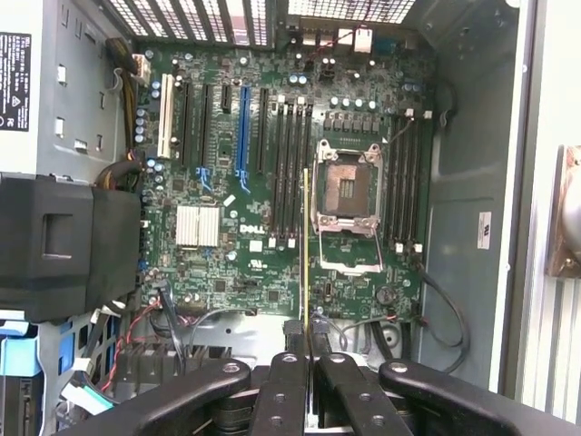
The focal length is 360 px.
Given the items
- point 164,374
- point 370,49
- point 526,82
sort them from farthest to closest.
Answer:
1. point 370,49
2. point 164,374
3. point 526,82

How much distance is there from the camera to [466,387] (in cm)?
9.1

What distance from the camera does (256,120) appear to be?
15.26 inches

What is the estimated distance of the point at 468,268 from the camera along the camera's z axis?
31.1cm

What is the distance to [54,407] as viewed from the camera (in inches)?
11.08

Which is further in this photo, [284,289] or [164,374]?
[284,289]

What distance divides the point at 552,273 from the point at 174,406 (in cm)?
48.3

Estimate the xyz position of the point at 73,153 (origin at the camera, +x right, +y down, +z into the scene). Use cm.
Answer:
(-17.4, -5.6, 28.4)

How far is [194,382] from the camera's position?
0.092 metres

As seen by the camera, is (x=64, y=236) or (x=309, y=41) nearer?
(x=64, y=236)

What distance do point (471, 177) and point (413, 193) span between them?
8.3 centimetres

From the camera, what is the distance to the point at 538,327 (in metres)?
0.436

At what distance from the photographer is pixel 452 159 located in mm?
359

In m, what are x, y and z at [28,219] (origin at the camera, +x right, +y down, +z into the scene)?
(-0.175, -0.002, 0.237)

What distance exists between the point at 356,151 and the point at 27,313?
0.324 meters

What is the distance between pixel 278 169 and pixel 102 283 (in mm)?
203

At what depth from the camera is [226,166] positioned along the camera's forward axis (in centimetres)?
38.9

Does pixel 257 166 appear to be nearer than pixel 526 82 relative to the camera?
No

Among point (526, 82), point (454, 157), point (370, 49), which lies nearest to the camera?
point (526, 82)

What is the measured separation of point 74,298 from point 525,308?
328 millimetres

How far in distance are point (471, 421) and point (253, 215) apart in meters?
0.325

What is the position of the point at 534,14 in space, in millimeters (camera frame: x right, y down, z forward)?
(169, -144, 245)

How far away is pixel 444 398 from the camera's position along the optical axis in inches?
3.46
